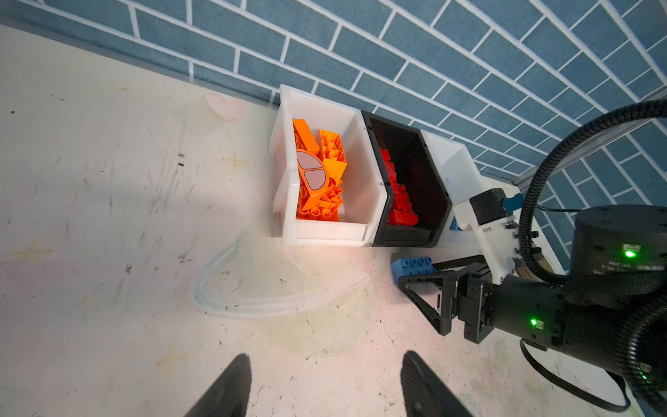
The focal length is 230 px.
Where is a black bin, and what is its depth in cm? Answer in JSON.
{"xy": [392, 136], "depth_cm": 38.8}
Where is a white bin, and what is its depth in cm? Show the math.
Pixel: (325, 115)
Endpoints: (326, 244), (329, 100)
Apparent size = √((329 − 326)² + (244 − 100)²) = 144 px
True size ≈ 18.5 cm
Depth = focal length × true size ÷ apparent size = 230 × 18.5 ÷ 144 = 29.5 cm
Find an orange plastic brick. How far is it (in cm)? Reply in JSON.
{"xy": [302, 129], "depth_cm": 30.1}
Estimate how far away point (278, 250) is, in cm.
27.8
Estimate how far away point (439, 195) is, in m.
0.346
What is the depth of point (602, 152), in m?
0.578
